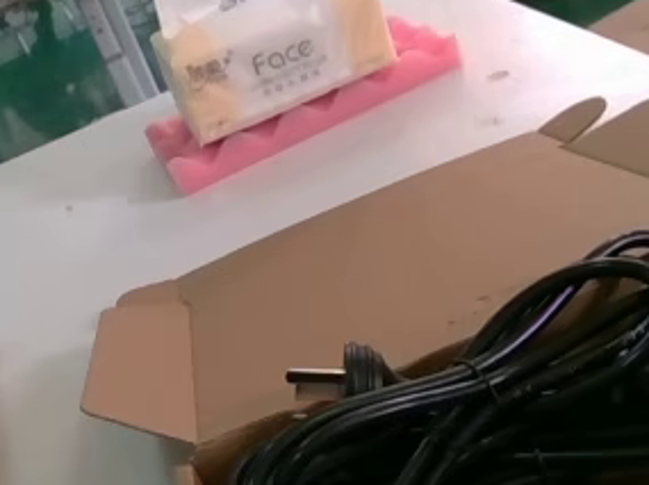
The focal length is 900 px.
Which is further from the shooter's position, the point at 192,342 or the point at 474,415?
the point at 192,342

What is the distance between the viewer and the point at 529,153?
0.530 metres

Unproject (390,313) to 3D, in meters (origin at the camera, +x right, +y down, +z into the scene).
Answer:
(0.028, 0.031, 0.397)

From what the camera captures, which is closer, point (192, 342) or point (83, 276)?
point (192, 342)

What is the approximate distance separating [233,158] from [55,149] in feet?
1.011

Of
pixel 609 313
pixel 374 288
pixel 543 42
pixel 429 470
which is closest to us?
pixel 429 470

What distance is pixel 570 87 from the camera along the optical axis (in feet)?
1.962

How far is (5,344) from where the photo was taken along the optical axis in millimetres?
569

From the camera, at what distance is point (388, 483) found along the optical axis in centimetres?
29.4

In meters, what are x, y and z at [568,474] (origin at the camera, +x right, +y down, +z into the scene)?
(0.081, 0.078, 0.305)

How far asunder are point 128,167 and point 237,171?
14.5cm

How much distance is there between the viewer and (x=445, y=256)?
0.432m

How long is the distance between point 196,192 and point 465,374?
1.292 ft

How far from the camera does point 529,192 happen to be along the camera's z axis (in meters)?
0.470

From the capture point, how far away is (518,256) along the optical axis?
1.327 feet

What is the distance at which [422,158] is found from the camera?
587 millimetres

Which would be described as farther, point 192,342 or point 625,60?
point 625,60

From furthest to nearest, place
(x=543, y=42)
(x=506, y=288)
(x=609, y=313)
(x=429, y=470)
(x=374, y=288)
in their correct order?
(x=543, y=42) > (x=374, y=288) > (x=506, y=288) > (x=609, y=313) > (x=429, y=470)

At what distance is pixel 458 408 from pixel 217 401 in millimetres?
114

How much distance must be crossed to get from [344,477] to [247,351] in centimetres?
12.8

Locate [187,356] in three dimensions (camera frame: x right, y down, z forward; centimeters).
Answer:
(-6.7, 5.6, 43.3)

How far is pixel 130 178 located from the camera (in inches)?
29.22

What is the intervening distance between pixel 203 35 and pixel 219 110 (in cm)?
5.3
